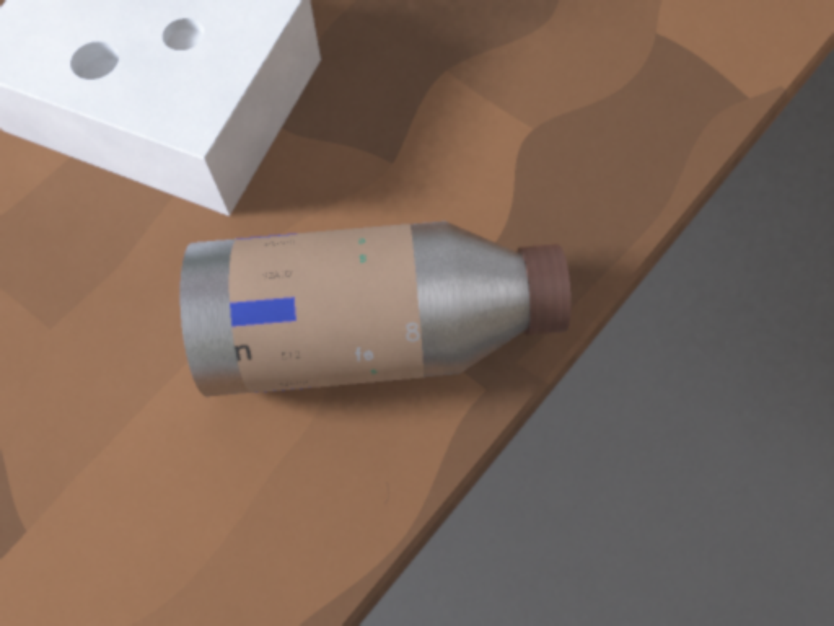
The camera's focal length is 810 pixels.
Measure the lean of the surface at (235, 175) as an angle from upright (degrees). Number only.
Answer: 0
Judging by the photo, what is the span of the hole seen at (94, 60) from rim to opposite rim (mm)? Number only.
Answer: 18
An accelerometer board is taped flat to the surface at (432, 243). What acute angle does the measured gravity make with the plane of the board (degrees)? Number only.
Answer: 71
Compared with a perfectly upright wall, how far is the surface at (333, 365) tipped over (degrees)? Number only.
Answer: 20
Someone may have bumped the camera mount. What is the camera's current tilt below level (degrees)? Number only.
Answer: 67
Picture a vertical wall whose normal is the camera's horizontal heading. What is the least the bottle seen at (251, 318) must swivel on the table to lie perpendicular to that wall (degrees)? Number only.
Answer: 87
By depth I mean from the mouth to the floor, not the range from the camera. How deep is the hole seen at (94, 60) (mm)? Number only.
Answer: 9
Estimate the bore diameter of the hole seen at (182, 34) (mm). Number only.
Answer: 16
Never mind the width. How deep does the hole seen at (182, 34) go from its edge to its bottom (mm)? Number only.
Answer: 5
